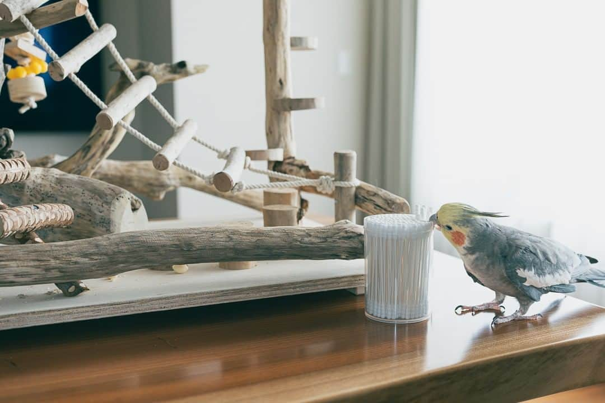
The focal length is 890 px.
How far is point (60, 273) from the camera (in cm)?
50.9
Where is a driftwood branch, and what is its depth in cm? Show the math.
Position in the image: (252, 200)
Endpoints: (29, 160), (407, 203)
Apparent size = sqrt((407 - 29)^2 + (203 - 160)^2) = 380 px
Real size ≈ 36.6 cm
Distance = focal length * real size / apparent size = 890 * 36.6 / 380 = 85.7 cm
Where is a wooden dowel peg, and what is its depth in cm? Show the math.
Position in the image: (341, 192)
Endpoints: (344, 219), (346, 150)
Apparent size = sqrt((346 - 344)^2 + (219 - 150)^2) = 69 px
Real size ≈ 5.4 cm
Distance = focal length * real size / apparent size = 890 * 5.4 / 69 = 69.7 cm
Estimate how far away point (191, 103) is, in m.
1.183
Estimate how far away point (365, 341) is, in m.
0.500
